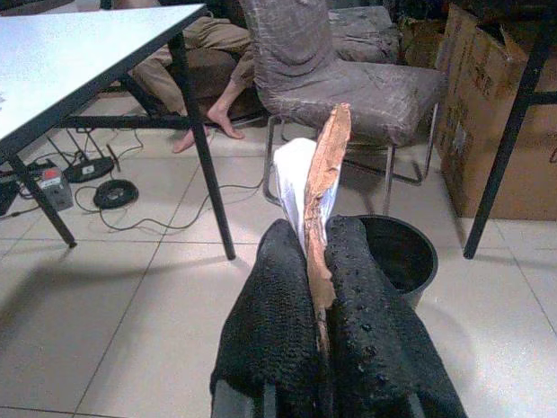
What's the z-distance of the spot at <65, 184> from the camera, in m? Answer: 1.401 m
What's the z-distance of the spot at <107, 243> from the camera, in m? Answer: 1.233 m
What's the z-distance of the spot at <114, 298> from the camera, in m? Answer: 1.052 m
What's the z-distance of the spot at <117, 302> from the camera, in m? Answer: 1.040 m
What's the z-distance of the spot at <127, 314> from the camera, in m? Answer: 1.008 m
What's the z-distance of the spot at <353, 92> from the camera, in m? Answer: 1.010 m
